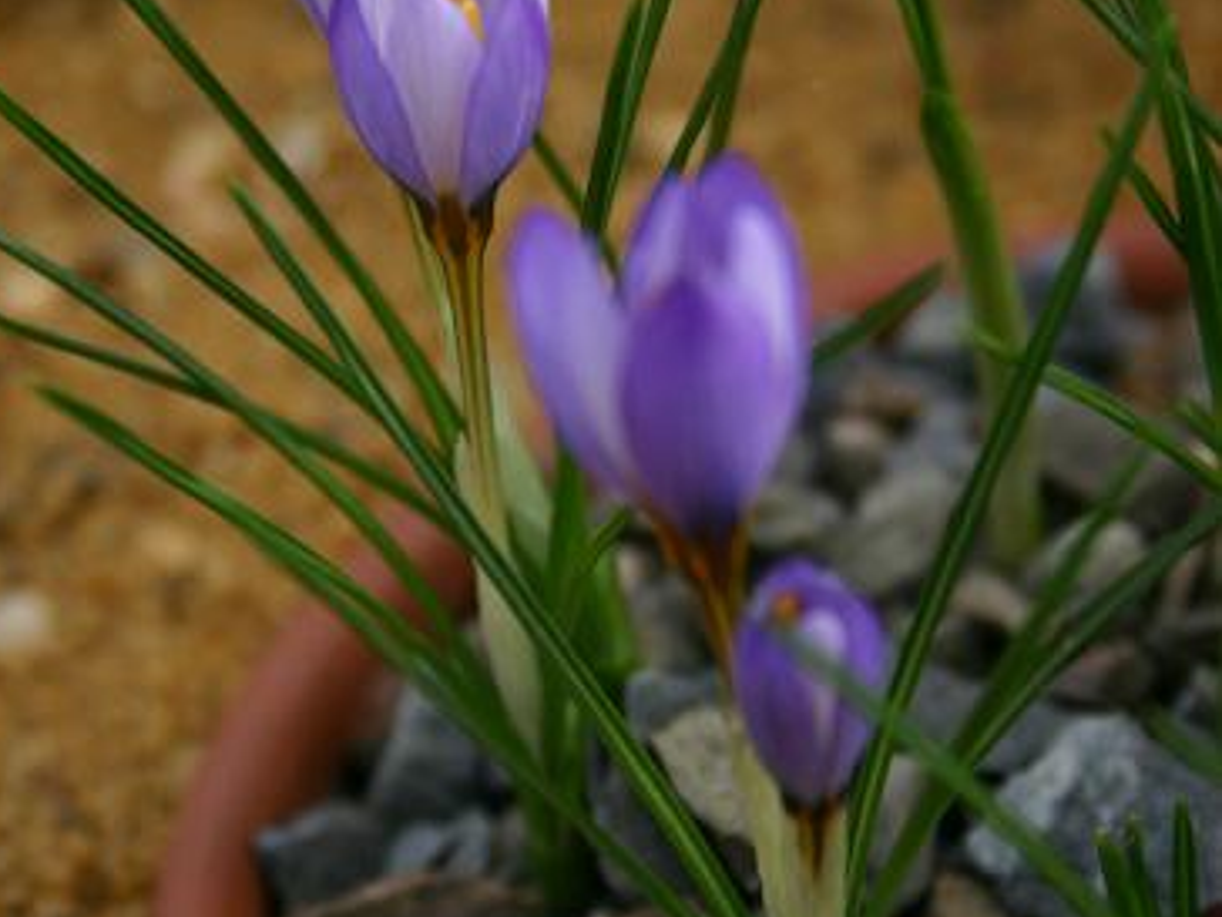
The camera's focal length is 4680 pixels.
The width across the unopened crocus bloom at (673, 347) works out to 2 cm.
